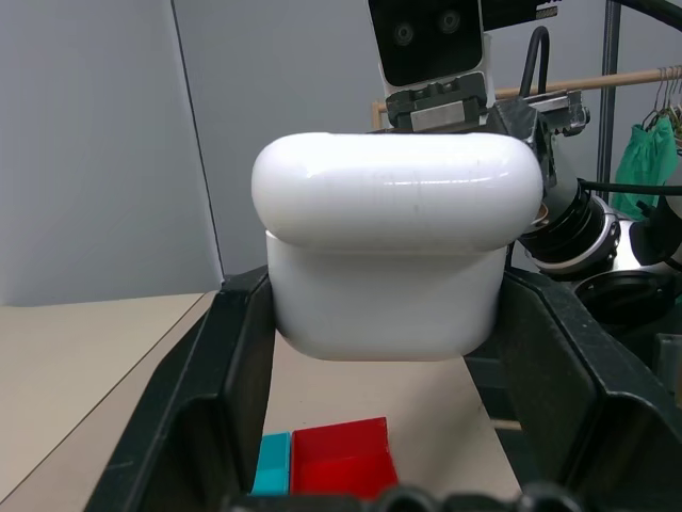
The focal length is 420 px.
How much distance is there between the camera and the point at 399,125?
160 mm

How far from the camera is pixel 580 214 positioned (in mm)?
283

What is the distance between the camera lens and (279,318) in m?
0.09

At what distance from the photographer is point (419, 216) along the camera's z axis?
71 mm

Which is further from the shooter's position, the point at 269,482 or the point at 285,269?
the point at 269,482

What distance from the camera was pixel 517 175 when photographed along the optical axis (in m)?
0.07

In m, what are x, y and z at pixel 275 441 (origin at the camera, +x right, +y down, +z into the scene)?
(-0.047, 0.134, 0.307)

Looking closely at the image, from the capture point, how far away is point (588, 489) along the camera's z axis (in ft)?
0.21

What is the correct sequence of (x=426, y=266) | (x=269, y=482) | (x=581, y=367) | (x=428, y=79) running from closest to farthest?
(x=581, y=367)
(x=426, y=266)
(x=428, y=79)
(x=269, y=482)

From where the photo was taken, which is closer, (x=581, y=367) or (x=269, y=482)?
(x=581, y=367)

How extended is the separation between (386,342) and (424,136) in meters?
0.04

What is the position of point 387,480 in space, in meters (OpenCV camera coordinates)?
(0.033, 0.155, 0.290)

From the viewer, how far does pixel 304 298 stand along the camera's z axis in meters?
0.09

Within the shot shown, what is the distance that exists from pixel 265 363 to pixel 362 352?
0.02 m

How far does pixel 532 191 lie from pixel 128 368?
53.4cm

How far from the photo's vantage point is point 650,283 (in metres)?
0.30

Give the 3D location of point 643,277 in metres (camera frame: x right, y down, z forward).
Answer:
(0.218, 0.014, 0.297)

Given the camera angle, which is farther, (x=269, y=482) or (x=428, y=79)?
(x=269, y=482)

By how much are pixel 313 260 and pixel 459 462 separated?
0.28m

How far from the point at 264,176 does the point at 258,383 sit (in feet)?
0.13

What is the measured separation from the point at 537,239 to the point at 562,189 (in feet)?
0.13

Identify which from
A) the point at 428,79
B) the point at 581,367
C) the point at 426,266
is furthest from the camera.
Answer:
the point at 428,79

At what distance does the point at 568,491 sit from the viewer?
0.06 m
